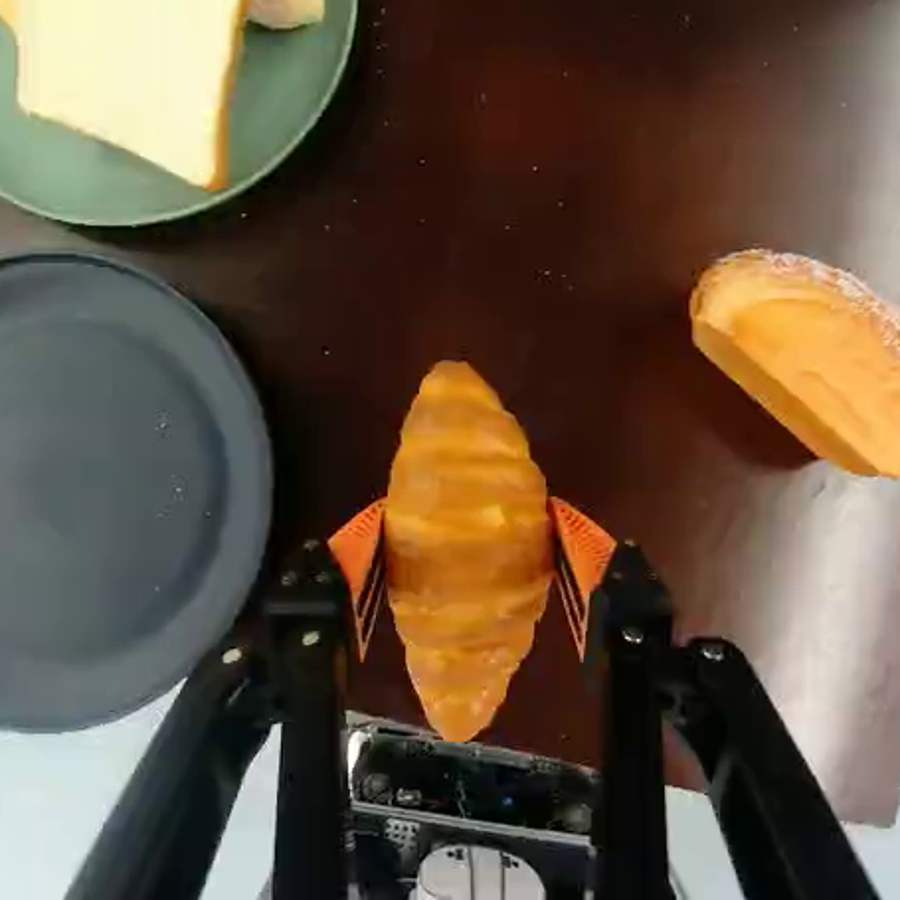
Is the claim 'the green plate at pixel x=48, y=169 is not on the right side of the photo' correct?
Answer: Yes
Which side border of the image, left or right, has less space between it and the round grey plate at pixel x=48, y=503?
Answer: Left
